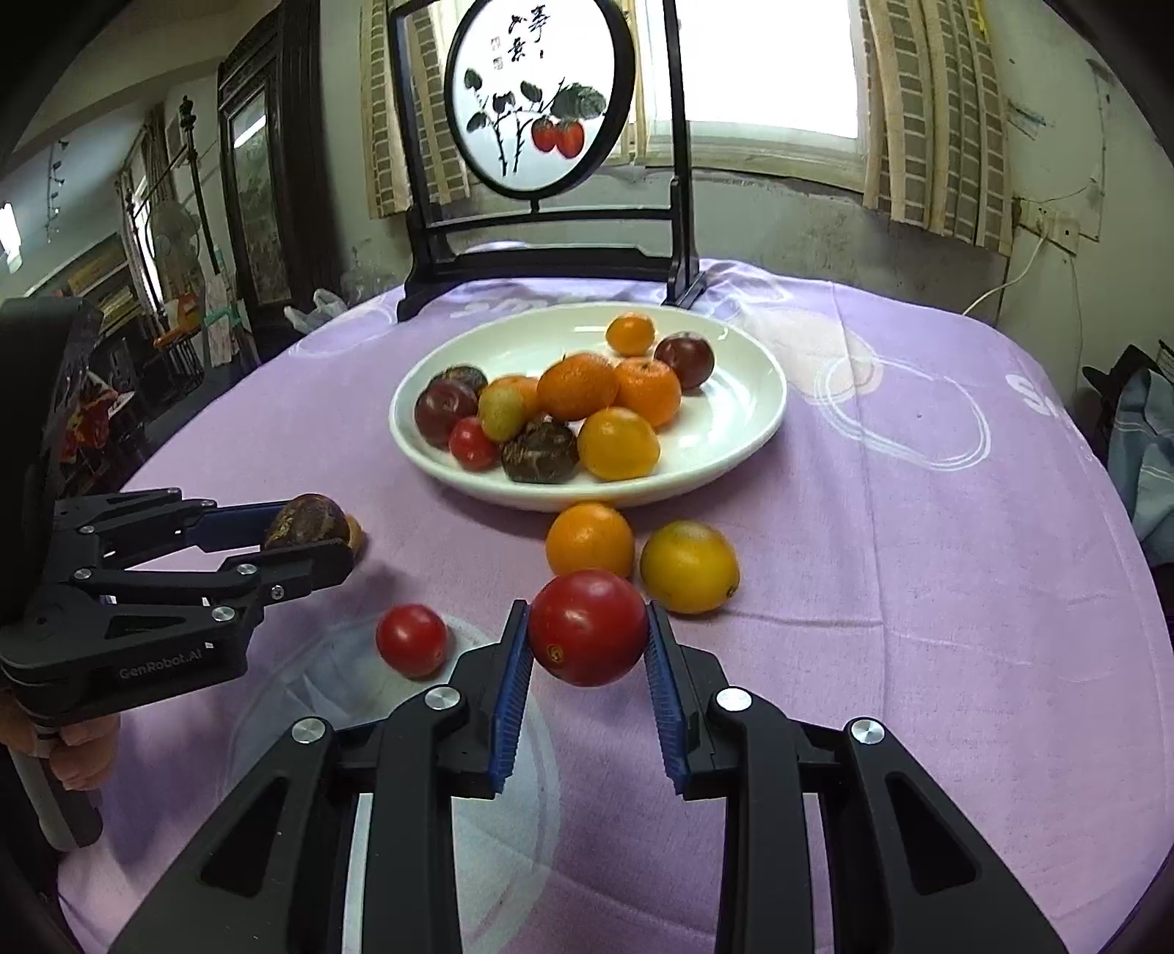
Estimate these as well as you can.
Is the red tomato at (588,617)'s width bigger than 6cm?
No
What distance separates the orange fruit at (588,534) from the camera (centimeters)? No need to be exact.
18
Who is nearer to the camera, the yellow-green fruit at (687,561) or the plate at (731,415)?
yellow-green fruit
